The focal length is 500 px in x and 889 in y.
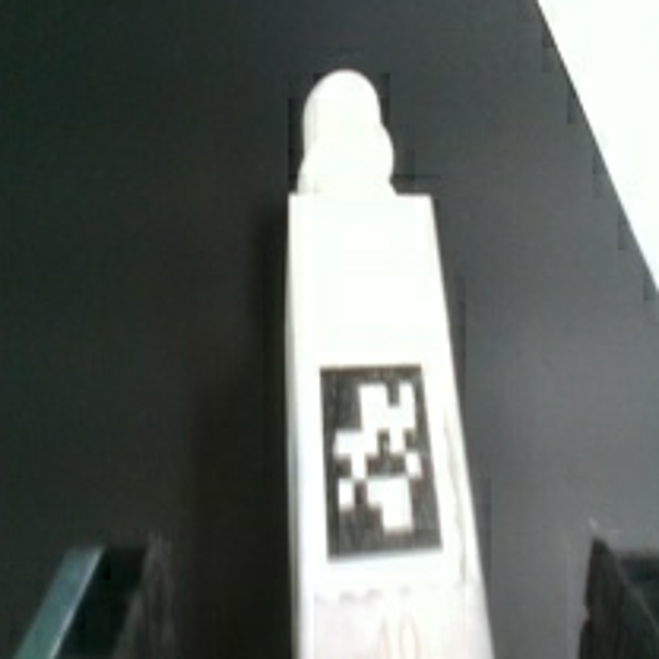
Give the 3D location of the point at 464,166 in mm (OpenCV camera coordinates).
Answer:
(41, -28, 150)

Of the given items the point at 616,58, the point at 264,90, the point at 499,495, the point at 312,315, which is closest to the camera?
the point at 312,315

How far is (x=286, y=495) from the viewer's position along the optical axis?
0.115 metres

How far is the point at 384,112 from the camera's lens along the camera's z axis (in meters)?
0.153

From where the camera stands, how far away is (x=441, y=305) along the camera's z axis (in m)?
0.098

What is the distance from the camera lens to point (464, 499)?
3.42 inches

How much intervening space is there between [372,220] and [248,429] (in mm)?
42

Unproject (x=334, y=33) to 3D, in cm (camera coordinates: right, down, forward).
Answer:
(0.2, -5.4, 16.1)

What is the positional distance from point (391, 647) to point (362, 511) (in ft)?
0.042

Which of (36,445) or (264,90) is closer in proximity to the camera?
(36,445)

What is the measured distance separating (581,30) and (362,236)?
121 millimetres

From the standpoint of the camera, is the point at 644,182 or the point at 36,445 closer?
the point at 36,445

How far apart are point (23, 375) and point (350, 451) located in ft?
0.266

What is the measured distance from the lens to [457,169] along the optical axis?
0.149 m

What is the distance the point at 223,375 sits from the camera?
0.402 feet

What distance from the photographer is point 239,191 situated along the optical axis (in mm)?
139

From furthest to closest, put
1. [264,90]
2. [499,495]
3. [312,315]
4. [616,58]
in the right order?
[616,58] → [264,90] → [499,495] → [312,315]

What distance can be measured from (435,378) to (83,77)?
0.375 ft

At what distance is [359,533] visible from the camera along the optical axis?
8.3 centimetres

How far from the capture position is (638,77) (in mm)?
170

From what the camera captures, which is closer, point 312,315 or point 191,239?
point 312,315

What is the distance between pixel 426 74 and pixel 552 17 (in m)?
0.053

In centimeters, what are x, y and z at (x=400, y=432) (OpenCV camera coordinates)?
(1.3, 1.0, 8.9)
